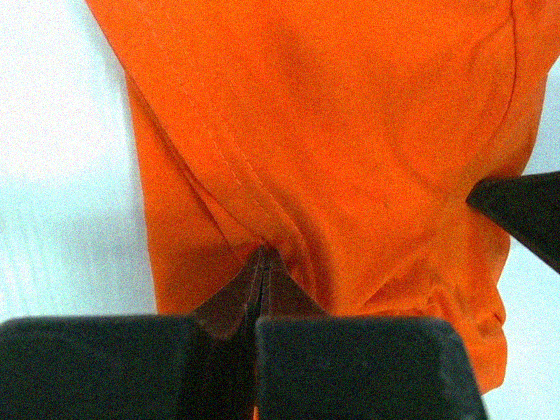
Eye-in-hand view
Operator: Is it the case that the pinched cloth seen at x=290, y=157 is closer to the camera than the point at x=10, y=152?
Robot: No
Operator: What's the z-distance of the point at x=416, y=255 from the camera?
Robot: Approximately 17.9 centimeters.
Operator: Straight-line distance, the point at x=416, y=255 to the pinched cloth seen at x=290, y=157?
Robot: About 9.0 centimeters.
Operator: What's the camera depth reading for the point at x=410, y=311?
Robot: The point at x=410, y=311 sits about 18.5 centimeters away.
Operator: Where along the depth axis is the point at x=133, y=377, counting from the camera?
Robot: I'd estimate 3.1 centimeters.
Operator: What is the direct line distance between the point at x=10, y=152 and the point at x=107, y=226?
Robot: About 3.6 centimeters.
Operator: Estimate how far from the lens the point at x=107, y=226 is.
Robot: Around 12.1 centimeters.
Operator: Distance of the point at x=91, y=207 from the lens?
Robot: Looks like 11.8 centimeters.
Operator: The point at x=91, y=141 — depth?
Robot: Looks like 11.2 centimeters.
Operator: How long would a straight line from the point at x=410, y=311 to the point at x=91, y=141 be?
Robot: The distance is about 17.0 centimeters.
